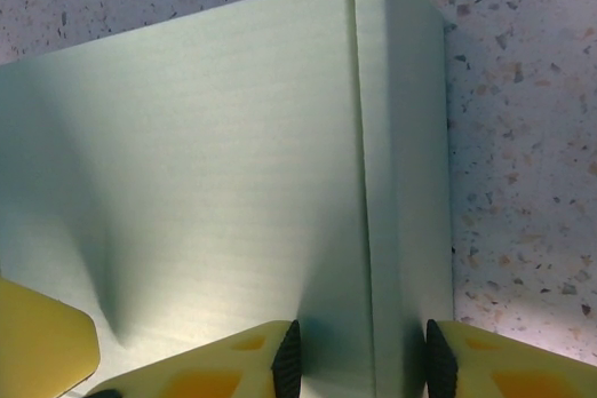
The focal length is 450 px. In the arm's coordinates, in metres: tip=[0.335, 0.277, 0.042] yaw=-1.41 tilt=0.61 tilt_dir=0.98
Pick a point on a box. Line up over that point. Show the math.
Box: at (220, 172)
Going straight down, the gripper lands at: (364, 343)
Offset right in the picture ≈ -0.034 m
Offset up in the picture ≈ 0.036 m
Picture right, in the arm's axes = (cos(yaw), sin(yaw)) = (cos(-1.41), sin(-1.41)) = (0.160, -0.987)
Picture up, in the arm's axes = (-sin(yaw), cos(yaw)) = (0.987, 0.160)
Move = offset right × picture right + offset up × picture up = -0.034 × (0.160, -0.987) + 0.036 × (0.987, 0.160) = (0.030, 0.039) m
Goal = tip + move = (0.335, 0.277) + (0.030, 0.039) = (0.365, 0.316) m
Distance to move = √(0.030² + 0.039²) = 0.049 m
Already lined up (within 0.02 m)? 0.049 ≥ 0.02, so no
